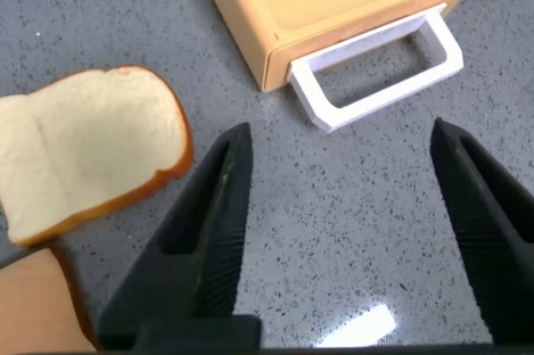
Q: gripper aperture needed for the handle in cm? A rough figure will do. Just the number.
A: 6
Q: Find the depth of the handle. Answer in cm. A rough figure will do. Just the number.
A: 28
